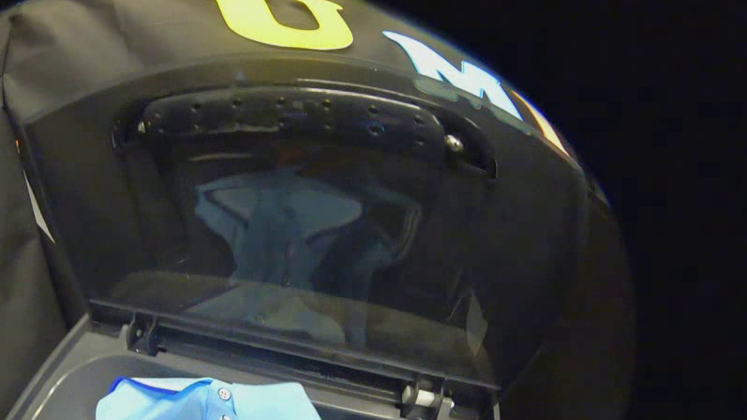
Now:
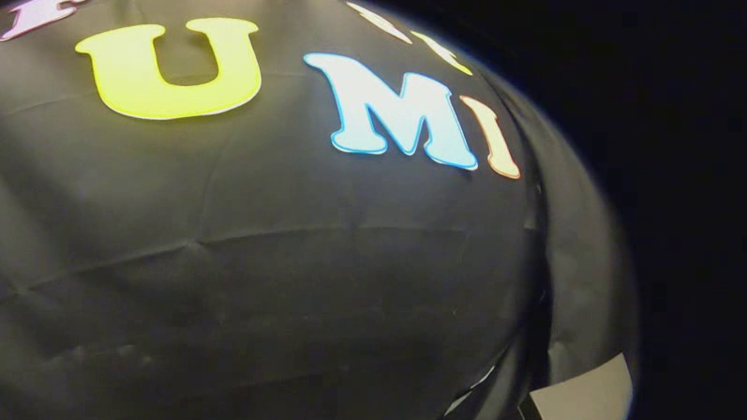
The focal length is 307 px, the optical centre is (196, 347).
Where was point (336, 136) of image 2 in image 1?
[417, 83]
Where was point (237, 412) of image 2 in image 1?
hidden
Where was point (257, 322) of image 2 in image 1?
hidden
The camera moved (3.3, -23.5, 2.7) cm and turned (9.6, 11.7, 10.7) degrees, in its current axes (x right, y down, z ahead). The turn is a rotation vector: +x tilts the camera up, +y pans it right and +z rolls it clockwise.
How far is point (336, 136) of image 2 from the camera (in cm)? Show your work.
Match in image 1: (417, 83)
Lens distortion: too large to triangulate
Estimated depth: about 37.3 cm
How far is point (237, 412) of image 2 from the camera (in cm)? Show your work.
Match in image 1: hidden, so can't triangulate
Estimated depth: about 75.5 cm
